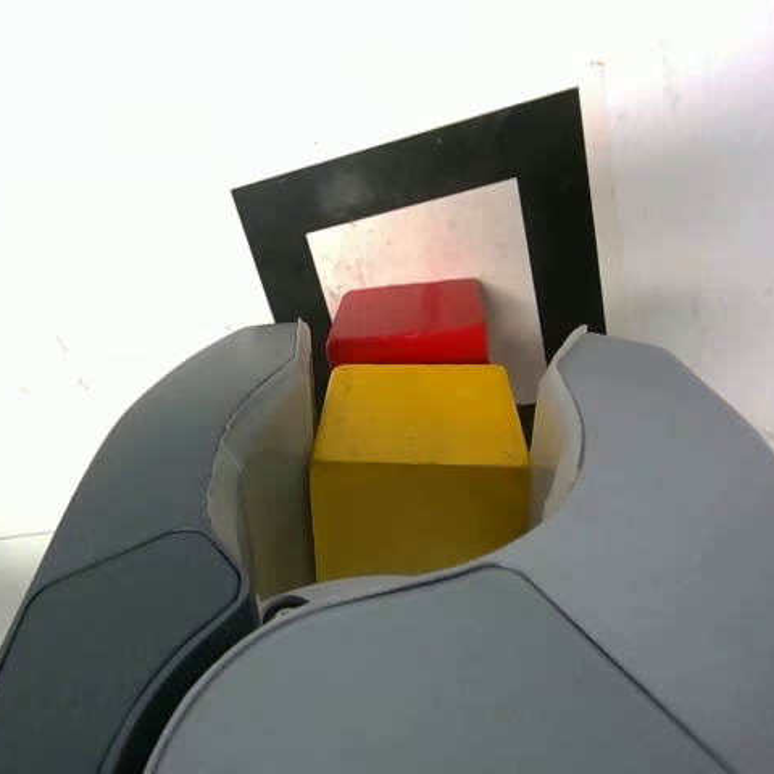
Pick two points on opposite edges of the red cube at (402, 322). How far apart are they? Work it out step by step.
Actual span ≈ 3.9 cm
Endpoints: (332, 324), (485, 321)
Apparent span = √((485 − 332)² + (324 − 321)²) = 153 px
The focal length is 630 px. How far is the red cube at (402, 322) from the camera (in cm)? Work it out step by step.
Depth = focal length × actual span ÷ apparent span = 630 × 3.9 ÷ 153 = 16.1 cm
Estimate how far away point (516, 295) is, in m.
0.19
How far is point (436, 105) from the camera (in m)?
0.17
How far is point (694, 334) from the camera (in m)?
0.18
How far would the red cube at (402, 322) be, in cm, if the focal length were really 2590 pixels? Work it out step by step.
Depth = focal length × actual span ÷ apparent span = 2590 × 3.9 ÷ 153 = 66.0 cm
